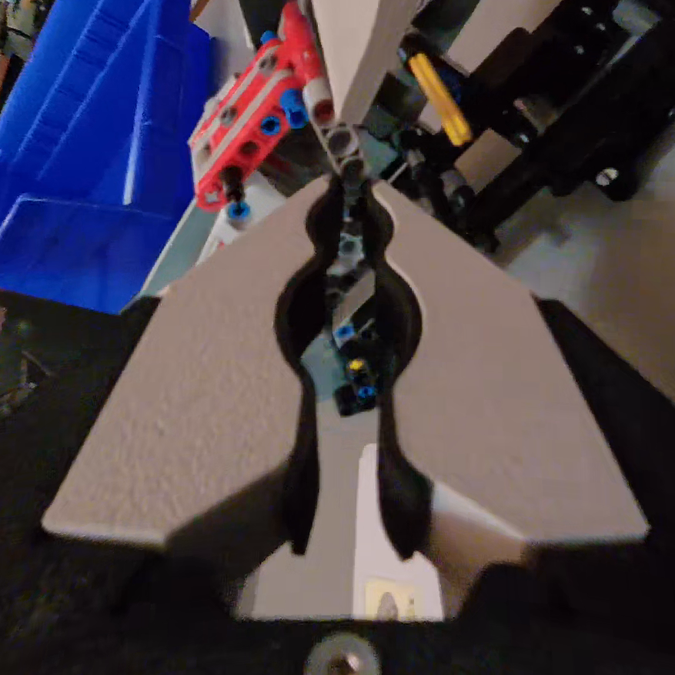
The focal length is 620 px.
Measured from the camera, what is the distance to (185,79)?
0.401 meters

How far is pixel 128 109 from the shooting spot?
0.523 metres

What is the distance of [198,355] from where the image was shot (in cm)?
8.8

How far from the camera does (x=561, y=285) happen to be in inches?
6.76

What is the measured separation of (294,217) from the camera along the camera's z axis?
0.114 m

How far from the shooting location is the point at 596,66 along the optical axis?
160mm

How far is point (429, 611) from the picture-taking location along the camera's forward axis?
18.9 centimetres
